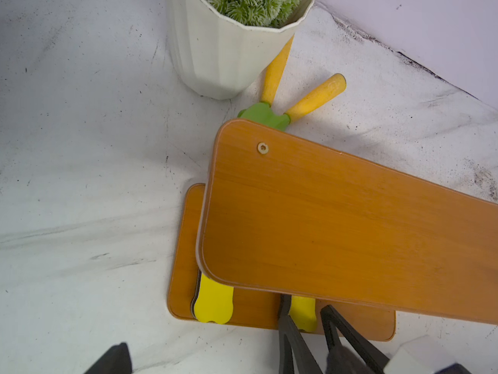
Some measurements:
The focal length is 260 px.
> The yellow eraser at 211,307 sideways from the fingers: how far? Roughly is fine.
20 mm to the left
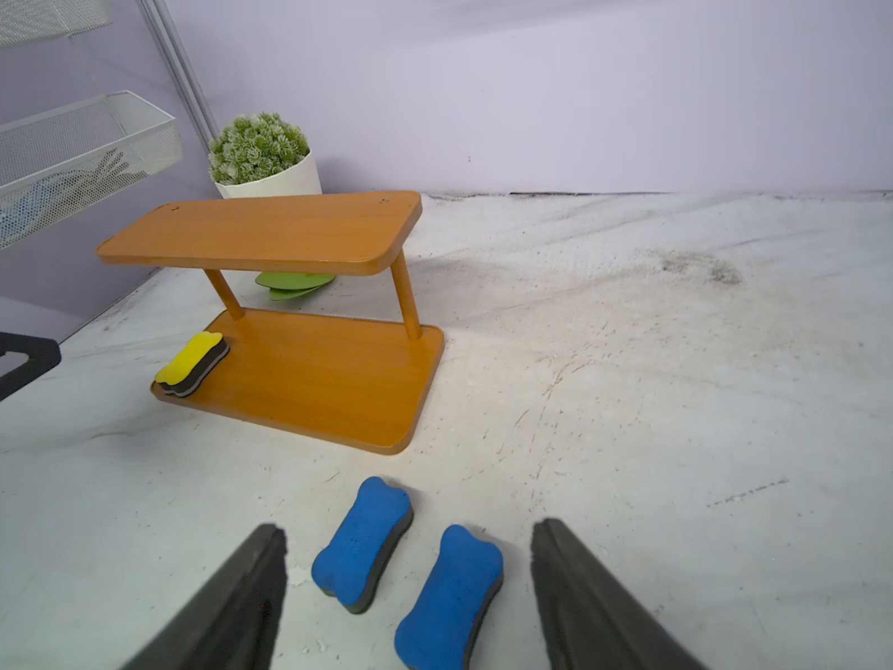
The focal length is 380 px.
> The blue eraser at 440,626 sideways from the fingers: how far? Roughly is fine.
17 mm to the right
